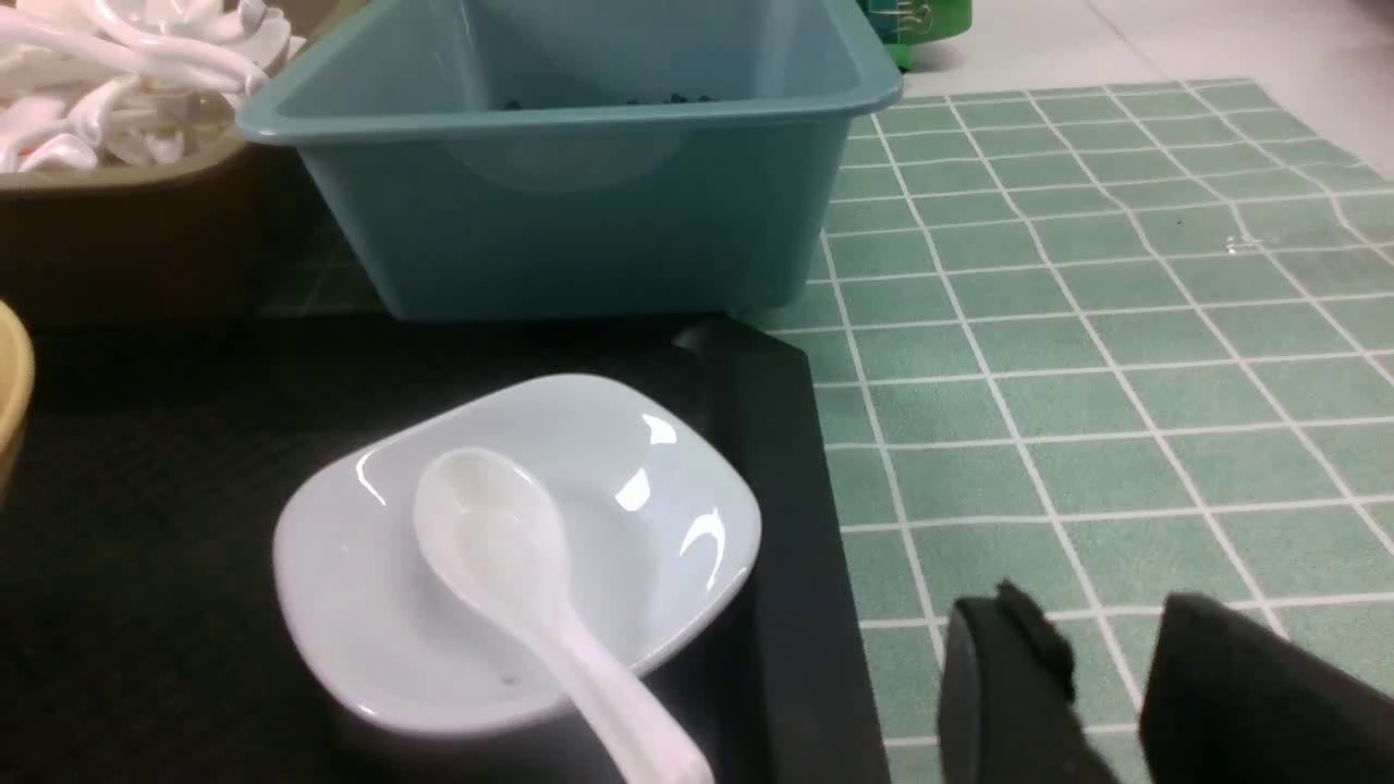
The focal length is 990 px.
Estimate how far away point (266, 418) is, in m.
0.381
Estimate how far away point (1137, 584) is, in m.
0.307
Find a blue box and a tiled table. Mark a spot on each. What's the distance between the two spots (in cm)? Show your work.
Blue box: at (566, 228), depth ≈ 36.8 cm
Tiled table: at (1088, 358), depth ≈ 40.2 cm
Offset in the image plane ≈ 21.2 cm
Depth offset = 40.2 − 36.8 = 3.4 cm
Distance = √(offset in the image plane² + depth offset²) = √(21.2² + 3.4²) = 21.5 cm
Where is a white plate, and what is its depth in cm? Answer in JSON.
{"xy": [370, 610], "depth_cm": 28.2}
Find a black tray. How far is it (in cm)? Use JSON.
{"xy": [784, 489], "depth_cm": 29.9}
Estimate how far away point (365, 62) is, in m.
0.441
